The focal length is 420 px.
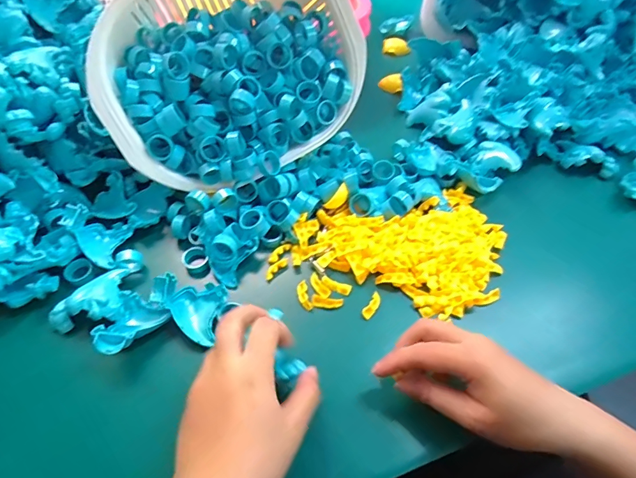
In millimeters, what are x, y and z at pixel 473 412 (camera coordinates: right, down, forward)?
(112, 124, 303)

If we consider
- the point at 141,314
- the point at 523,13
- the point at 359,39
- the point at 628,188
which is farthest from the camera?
the point at 523,13

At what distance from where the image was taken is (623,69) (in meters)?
0.607

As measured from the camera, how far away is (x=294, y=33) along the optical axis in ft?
1.452

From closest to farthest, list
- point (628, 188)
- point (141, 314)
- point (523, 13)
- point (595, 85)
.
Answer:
point (141, 314), point (628, 188), point (595, 85), point (523, 13)

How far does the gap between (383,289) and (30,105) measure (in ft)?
1.302

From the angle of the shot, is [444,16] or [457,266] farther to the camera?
[444,16]

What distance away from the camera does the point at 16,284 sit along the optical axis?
1.279 ft

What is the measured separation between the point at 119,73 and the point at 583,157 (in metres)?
0.537

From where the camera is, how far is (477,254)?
43.4cm

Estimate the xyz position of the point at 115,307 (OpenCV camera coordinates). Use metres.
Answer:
(-0.187, 0.063, 0.389)

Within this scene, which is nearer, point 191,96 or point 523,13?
point 191,96

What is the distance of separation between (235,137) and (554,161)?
1.303 ft

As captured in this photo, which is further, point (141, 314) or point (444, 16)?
point (444, 16)

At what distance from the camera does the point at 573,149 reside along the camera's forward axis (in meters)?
0.539

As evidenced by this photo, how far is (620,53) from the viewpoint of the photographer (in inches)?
23.81

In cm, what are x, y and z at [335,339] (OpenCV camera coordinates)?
(1.7, 9.5, 40.2)

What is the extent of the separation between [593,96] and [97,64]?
60.9 cm

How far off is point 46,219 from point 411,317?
390mm

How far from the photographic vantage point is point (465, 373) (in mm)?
305

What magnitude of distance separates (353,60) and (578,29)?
1.288 feet

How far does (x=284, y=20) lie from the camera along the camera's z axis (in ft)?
1.432

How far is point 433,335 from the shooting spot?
331 millimetres
